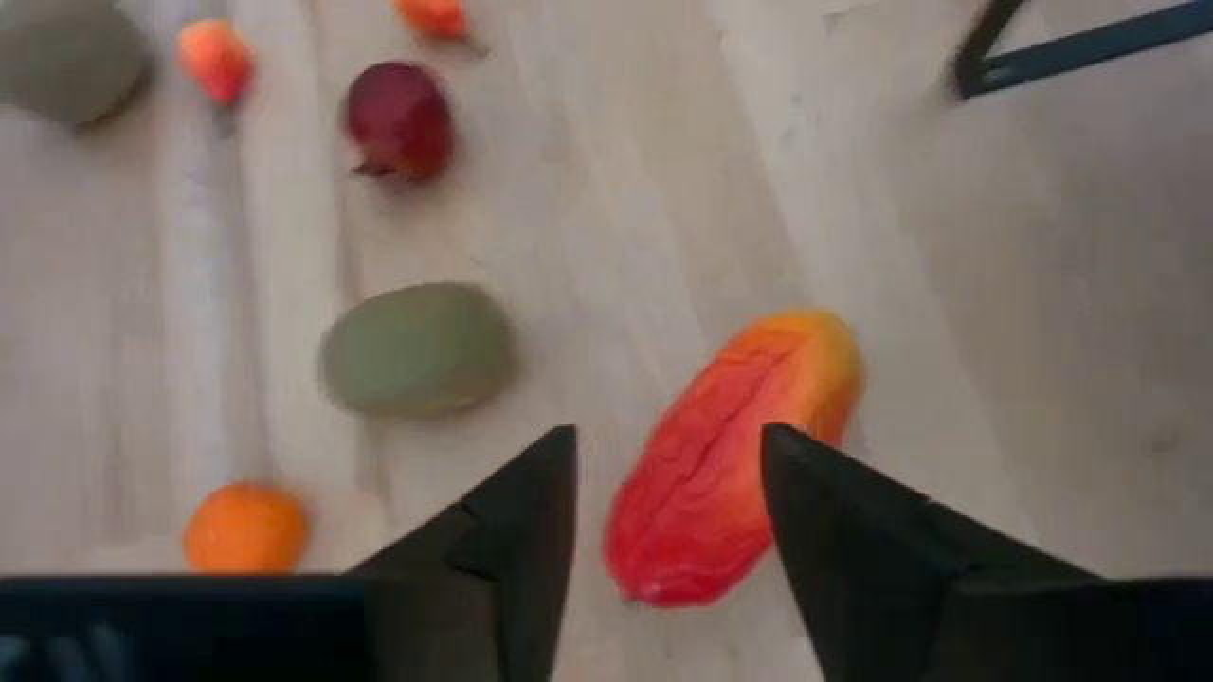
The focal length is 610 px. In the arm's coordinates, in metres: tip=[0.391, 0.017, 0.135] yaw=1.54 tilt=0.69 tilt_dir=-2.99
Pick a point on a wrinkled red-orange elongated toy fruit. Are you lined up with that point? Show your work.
Wrinkled red-orange elongated toy fruit: at (688, 527)
Going straight down, the gripper lands at: (682, 486)
Gap right in the picture ~ 0.001 m
Gap up in the picture ~ -0.012 m
Picture right, in the arm's axes = (cos(yaw), sin(yaw)) = (cos(1.54), sin(1.54)) = (0.031, 1.000)
Picture up, in the arm's axes = (-sin(yaw), cos(yaw)) = (-1.000, 0.031)
Move = gap right * picture right + gap up * picture up = 0.001 * (0.031, 1.000) + (-0.012) * (-1.000, 0.031) = (0.012, 0.001) m
Goal = tip + move = (0.391, 0.017) + (0.012, 0.001) = (0.403, 0.018) m
Length of the move = sqrt(0.012**2 + 0.001**2) = 0.012 m
Lined up (within 0.02 m)? 0.012 < 0.02, so yes
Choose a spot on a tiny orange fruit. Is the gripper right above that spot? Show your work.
Tiny orange fruit: at (247, 531)
Going straight down, the gripper lands at: (682, 486)
Gap right in the picture ~ -0.161 m
Gap up in the picture ~ -0.013 m
Picture right, in the arm's axes = (cos(yaw), sin(yaw)) = (cos(1.54), sin(1.54)) = (0.031, 1.000)
Picture up, in the arm's axes = (-sin(yaw), cos(yaw)) = (-1.000, 0.031)
Move = gap right * picture right + gap up * picture up = -0.161 * (0.031, 1.000) + (-0.013) * (-1.000, 0.031) = (0.008, -0.161) m
Goal = tip + move = (0.391, 0.017) + (0.008, -0.161) = (0.399, -0.144) m
Length of the move = sqrt(0.008**2 + (-0.161)**2) = 0.161 m
Lined up (within 0.02 m)? 0.161 >= 0.02, so no
